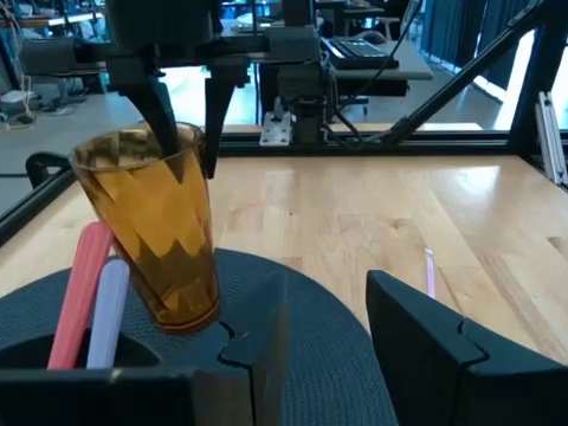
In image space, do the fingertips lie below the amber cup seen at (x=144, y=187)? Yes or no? yes
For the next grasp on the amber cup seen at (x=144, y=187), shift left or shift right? left
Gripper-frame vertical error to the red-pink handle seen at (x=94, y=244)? down 42 mm
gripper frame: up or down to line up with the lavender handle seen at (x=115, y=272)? down
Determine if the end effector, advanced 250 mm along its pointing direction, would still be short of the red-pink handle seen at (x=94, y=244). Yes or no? no
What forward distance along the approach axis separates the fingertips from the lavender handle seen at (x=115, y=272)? approximately 108 mm
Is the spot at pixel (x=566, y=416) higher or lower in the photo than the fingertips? lower
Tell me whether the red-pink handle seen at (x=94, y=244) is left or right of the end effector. left
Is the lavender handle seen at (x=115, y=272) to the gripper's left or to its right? left
